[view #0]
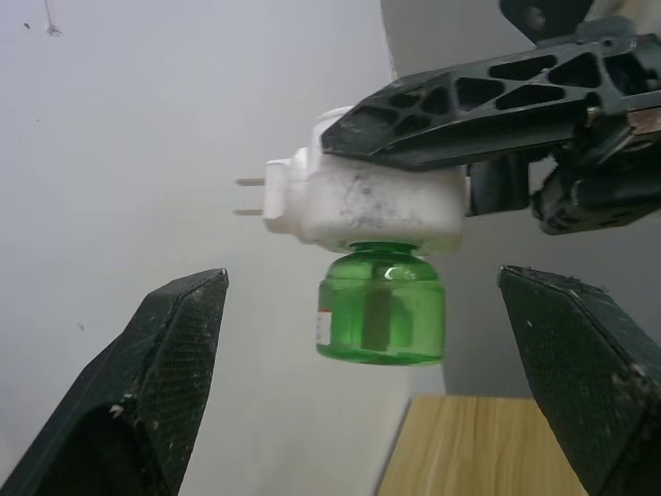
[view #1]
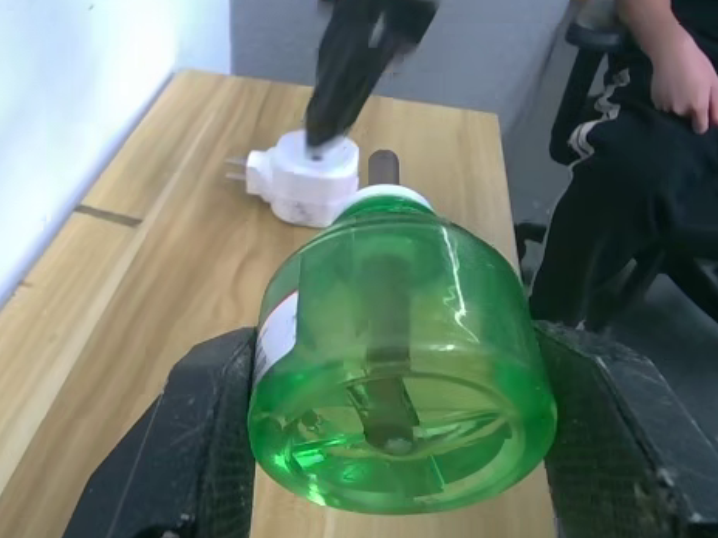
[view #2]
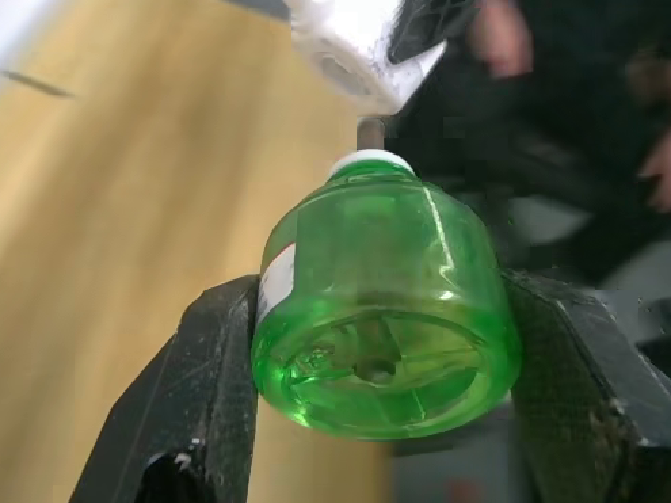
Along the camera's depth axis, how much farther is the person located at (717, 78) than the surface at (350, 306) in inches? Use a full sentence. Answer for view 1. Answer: The depth of the person located at (717, 78) exceeds that of the surface at (350, 306) by 32.2 inches.
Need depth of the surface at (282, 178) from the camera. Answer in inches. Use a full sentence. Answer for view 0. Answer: Measured from the camera, the surface at (282, 178) is 4.9 inches away.
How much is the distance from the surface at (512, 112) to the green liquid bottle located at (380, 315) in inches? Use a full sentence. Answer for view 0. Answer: distance from the surface at (512, 112) to the green liquid bottle located at (380, 315) is roughly 2.5 inches
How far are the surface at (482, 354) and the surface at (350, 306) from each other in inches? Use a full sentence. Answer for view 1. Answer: The Euclidean distance from the surface at (482, 354) to the surface at (350, 306) measures 0.7 inches.
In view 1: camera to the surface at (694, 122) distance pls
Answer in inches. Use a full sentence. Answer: From where the picture was taken, the surface at (694, 122) is about 34.6 inches away.
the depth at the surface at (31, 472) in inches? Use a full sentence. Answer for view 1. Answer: The surface at (31, 472) sits 9.7 inches from the camera.
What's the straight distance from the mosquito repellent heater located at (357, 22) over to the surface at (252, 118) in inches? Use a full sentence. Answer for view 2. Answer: Taking depth into account, the mosquito repellent heater located at (357, 22) and the surface at (252, 118) are 11.1 inches apart.
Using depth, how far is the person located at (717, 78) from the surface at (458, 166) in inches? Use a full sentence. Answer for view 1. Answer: The distance of the person located at (717, 78) from the surface at (458, 166) is about 26.0 inches.
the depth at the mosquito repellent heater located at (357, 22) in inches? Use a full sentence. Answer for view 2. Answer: The mosquito repellent heater located at (357, 22) is at a depth of 7.0 inches.
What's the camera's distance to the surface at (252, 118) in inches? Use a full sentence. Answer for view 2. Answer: The camera is separated from the surface at (252, 118) by 17.5 inches.
